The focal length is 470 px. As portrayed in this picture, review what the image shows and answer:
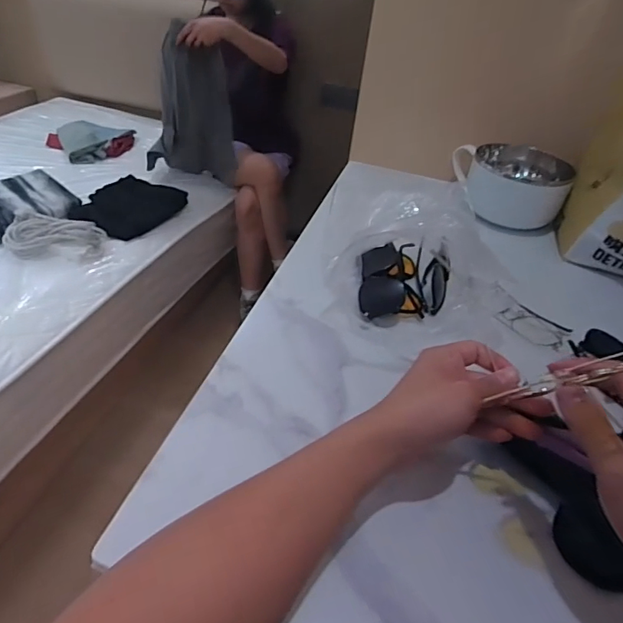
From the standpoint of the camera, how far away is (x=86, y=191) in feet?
4.91

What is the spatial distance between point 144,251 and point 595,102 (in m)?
1.15

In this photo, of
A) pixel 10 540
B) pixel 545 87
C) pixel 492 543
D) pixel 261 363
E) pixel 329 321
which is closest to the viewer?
pixel 492 543

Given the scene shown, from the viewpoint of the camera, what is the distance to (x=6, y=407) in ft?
3.48

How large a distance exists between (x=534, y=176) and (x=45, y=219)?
117.8cm

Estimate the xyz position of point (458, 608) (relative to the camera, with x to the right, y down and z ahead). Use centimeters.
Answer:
(9.8, 19.7, 34.1)

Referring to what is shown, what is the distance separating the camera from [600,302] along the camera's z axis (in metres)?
0.69

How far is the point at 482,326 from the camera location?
565 mm

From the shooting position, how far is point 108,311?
1.26 meters

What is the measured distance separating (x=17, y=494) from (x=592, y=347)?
131.7 cm

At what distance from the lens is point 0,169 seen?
59.28 inches

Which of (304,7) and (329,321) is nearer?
(329,321)

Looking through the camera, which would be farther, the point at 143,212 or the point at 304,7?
the point at 304,7

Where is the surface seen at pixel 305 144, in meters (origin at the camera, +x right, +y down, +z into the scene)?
(-0.027, -0.735, 1.985)

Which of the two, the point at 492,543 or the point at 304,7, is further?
the point at 304,7

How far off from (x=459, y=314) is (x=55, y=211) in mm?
1250

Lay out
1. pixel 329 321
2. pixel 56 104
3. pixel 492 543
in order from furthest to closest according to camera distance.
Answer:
pixel 56 104 > pixel 329 321 > pixel 492 543

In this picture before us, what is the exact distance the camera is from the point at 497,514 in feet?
1.31

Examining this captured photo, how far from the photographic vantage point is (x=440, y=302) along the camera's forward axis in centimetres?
59.2

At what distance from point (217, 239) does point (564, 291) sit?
121.3 centimetres

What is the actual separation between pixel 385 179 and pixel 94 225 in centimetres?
85.9

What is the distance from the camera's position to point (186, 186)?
1.66 metres

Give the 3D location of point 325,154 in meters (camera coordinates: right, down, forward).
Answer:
(0.058, -0.683, 1.967)
